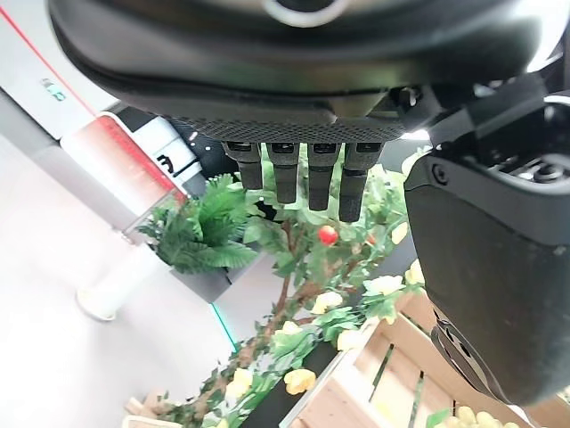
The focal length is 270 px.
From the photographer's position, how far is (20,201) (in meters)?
1.550

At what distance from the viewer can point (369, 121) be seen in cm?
6.2

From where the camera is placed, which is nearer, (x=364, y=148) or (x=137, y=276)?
(x=364, y=148)

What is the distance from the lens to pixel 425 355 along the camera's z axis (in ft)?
1.704

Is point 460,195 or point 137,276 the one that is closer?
point 460,195

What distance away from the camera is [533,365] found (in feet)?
0.247

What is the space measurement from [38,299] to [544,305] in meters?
1.666

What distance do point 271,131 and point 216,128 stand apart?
0.049 feet

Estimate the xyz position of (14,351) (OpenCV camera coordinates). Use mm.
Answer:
(-969, 433, 911)

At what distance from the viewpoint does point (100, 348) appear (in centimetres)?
126.2

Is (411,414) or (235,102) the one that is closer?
(235,102)

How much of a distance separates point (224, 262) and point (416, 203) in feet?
4.463

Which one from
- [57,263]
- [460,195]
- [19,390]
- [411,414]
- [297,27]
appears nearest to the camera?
[297,27]

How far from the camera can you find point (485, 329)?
7.9 centimetres

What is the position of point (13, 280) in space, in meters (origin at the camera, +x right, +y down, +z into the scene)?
(-1.204, 0.234, 1.138)

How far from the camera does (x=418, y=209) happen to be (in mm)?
76

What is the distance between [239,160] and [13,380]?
48.33 inches

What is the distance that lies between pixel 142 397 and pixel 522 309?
62.56 inches

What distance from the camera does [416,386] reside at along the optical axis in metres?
0.478

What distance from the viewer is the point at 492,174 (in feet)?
0.174

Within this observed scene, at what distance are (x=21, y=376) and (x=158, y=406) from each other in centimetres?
55.3

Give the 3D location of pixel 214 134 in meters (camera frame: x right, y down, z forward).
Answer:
(-0.024, -0.027, 0.079)

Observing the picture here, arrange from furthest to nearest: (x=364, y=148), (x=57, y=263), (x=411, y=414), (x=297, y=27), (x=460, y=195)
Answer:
(x=57, y=263) → (x=411, y=414) → (x=364, y=148) → (x=460, y=195) → (x=297, y=27)
